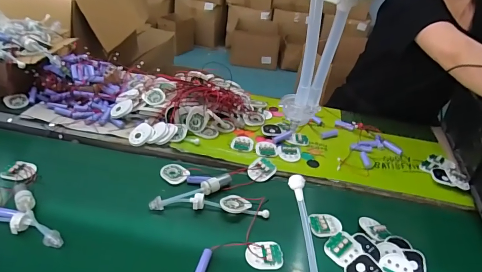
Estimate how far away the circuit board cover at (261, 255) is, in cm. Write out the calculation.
Endpoints: (244, 255), (283, 255)
True size ≈ 6.1 cm
Size in pixels = 283 - 244 = 39 px
Focal length ≈ 340 px
Distance from the camera = focal length · true size / size in pixels = 340 · 6.1 / 39 = 53.2 cm
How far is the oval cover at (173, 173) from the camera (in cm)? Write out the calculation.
Endpoints: (159, 173), (190, 173)
True size ≈ 6.3 cm
Size in pixels = 190 - 159 = 31 px
Distance from the camera = focal length · true size / size in pixels = 340 · 6.3 / 31 = 69.1 cm
